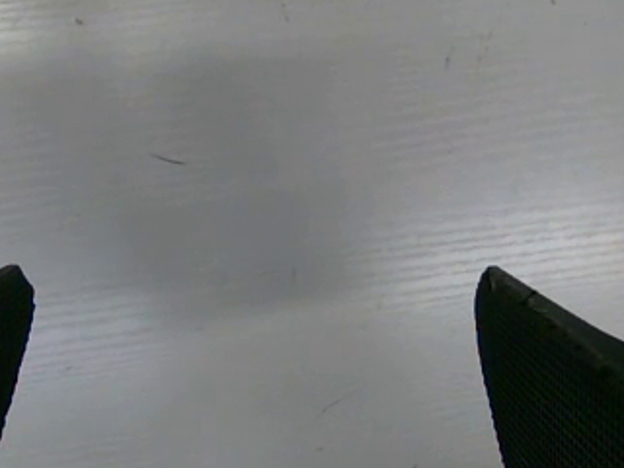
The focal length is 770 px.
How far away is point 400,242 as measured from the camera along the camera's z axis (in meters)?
0.315

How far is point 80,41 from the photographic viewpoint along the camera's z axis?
0.839ft

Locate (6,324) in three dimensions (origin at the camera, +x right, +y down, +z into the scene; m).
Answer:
(-0.054, 0.016, 0.134)

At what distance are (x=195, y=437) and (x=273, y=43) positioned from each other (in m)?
0.160

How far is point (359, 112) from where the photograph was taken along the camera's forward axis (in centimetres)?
29.3

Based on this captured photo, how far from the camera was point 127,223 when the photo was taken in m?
0.279

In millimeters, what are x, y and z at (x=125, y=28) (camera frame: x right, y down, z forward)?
(-64, -71, 259)

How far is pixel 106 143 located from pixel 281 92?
0.218 feet

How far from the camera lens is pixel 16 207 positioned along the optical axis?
26.6cm

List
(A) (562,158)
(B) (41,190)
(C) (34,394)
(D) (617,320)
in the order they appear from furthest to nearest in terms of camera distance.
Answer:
(D) (617,320)
(A) (562,158)
(C) (34,394)
(B) (41,190)

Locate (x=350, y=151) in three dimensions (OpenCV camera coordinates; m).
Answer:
(0.015, -0.032, 0.297)

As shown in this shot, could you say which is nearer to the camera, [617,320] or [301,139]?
[301,139]

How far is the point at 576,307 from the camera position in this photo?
1.155 feet

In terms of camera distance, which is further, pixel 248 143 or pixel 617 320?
pixel 617 320

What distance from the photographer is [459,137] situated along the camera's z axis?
1.015ft

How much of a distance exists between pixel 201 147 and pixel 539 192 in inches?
5.73

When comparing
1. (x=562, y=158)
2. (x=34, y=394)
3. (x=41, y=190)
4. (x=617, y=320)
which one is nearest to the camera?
(x=41, y=190)

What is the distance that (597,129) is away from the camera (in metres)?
0.328

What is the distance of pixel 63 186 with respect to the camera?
26.8 cm

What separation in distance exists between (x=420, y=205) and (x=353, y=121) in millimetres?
46

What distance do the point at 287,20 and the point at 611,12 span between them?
0.138 m

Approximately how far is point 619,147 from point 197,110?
0.183 metres

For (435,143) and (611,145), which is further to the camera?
(611,145)
